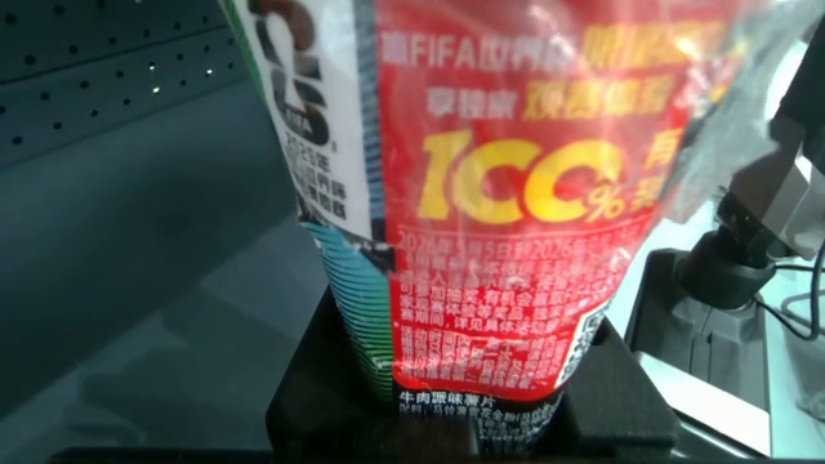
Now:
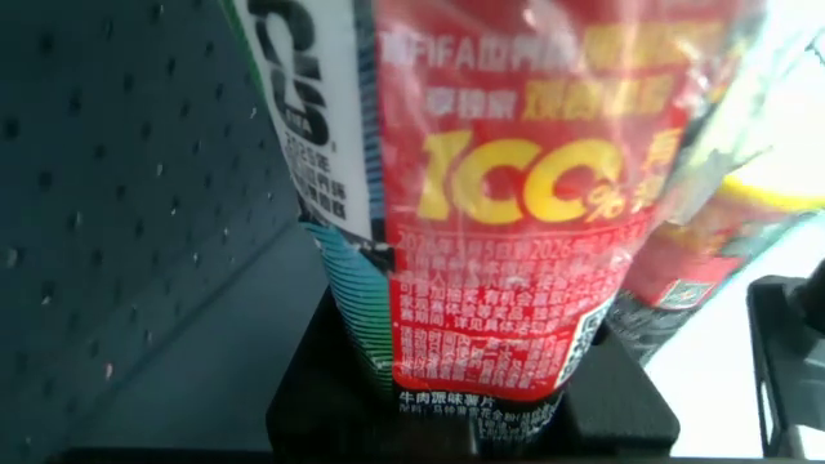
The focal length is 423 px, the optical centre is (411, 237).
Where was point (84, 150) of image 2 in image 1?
out of view
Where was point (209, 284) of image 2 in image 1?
[162, 89]
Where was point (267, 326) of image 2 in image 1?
[204, 137]
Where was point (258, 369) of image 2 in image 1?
[186, 162]
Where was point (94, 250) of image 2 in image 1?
[63, 0]
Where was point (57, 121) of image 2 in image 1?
out of view
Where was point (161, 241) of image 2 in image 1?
[124, 24]
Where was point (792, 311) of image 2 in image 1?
[673, 275]
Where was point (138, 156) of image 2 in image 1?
out of view
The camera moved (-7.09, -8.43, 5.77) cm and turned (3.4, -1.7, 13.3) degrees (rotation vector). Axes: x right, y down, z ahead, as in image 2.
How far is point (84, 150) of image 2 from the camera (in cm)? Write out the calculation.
Match in image 1: out of view, so can't triangulate
Depth by eye ≈ 18.6 cm
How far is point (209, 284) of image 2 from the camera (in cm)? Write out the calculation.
Match in image 1: (162, 89)
Lens distortion: small
Corrected for the turn = (162, 89) rotated by (-3.4, 1.7, -13.3) degrees = (159, 176)
Parallax in y = 176 - 284 = -108 px
Pixels from centre = 176 - 237 = -61 px
Depth = (focal length × move down - pixels from centre × move ahead) / parallax = (423 × (-8.43) - (-61) × 5.77) / (-108) = (-3565.89 - (-351.97)) / (-108) = -3213.92 / (-108) = 29.8 cm
